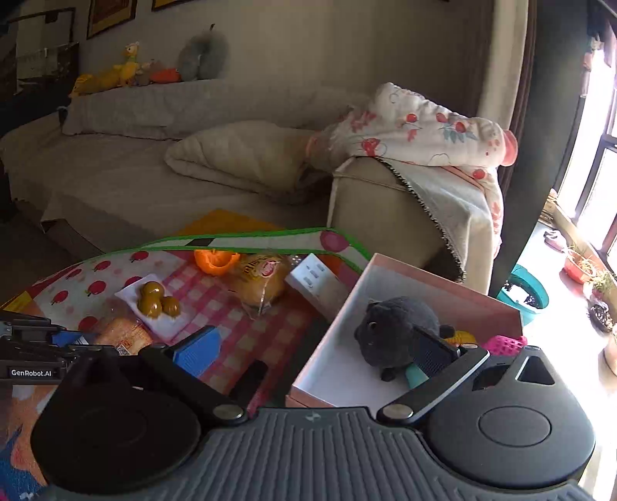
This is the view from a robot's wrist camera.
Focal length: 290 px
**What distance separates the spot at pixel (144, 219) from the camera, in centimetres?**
Its depth is about 61.8 cm.

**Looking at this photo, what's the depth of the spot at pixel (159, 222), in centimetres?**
Looks like 60.7 cm.

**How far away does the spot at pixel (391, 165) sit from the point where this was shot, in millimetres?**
Roughly 411 mm from the viewpoint.

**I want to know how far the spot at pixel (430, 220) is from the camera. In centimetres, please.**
Looks like 37.7 cm.

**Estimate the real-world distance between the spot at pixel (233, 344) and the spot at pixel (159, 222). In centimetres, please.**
approx 46.4 cm

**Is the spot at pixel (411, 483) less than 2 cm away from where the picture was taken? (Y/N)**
N

